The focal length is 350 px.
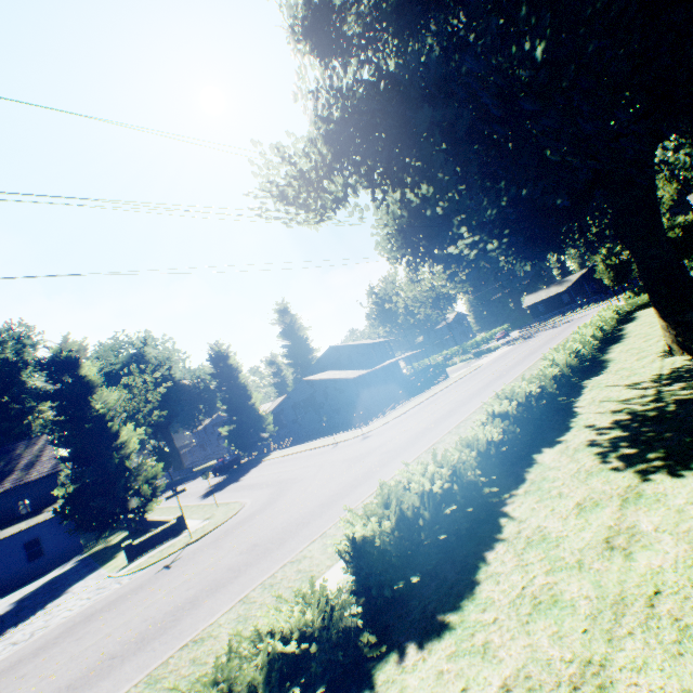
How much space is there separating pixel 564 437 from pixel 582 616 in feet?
22.0

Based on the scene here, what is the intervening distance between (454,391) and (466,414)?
33.2ft

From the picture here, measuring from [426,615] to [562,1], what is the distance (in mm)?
13367

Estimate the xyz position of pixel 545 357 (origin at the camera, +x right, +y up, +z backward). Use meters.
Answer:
(9.87, -0.56, -17.22)

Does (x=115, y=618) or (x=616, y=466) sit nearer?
(x=616, y=466)

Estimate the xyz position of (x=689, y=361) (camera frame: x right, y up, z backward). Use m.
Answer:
(12.08, -0.52, -12.21)

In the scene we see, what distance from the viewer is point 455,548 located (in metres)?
7.08

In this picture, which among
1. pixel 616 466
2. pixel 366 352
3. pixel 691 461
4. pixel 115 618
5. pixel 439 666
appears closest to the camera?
pixel 439 666

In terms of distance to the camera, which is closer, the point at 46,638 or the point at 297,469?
the point at 46,638

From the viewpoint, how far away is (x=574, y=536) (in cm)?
598

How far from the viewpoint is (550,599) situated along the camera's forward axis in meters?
4.93

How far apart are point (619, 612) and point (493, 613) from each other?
5.24ft

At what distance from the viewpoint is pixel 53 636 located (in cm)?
1160

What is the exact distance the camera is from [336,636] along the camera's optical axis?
17.0ft

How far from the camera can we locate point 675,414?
880cm

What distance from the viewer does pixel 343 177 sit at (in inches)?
461

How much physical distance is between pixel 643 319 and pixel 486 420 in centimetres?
2084

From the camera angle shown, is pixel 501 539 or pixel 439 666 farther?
pixel 501 539

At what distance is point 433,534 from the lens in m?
6.79

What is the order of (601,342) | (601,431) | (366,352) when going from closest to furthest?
1. (601,431)
2. (601,342)
3. (366,352)

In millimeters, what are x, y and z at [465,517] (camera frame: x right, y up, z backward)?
(2558, -3680, -7477)

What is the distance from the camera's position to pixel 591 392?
523 inches

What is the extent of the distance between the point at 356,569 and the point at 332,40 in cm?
1292
